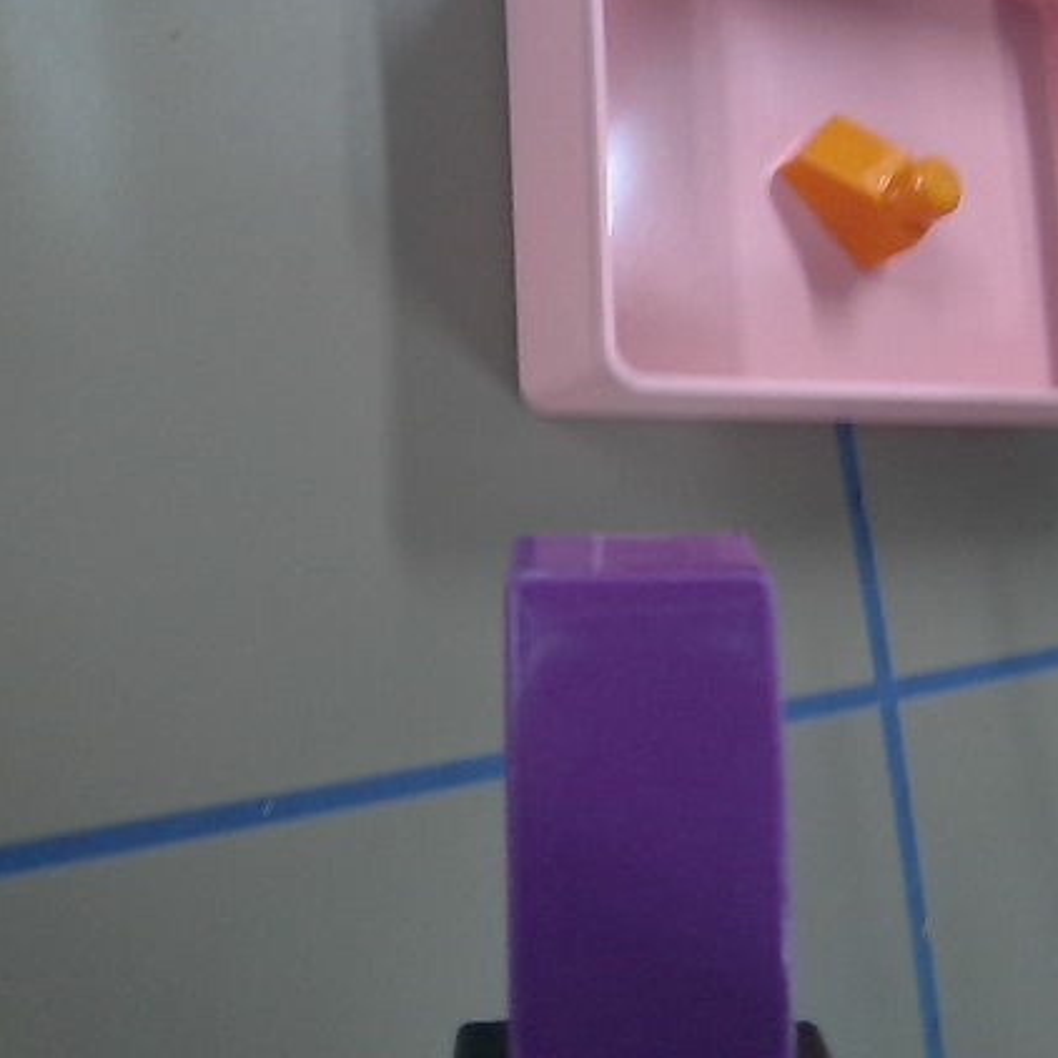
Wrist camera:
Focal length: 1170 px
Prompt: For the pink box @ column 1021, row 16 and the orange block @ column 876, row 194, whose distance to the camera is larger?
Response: pink box

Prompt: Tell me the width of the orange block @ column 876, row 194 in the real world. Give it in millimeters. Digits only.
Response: 45

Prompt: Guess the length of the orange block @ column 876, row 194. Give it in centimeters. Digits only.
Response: 6.7

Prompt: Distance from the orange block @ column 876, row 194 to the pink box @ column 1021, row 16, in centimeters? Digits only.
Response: 18.7

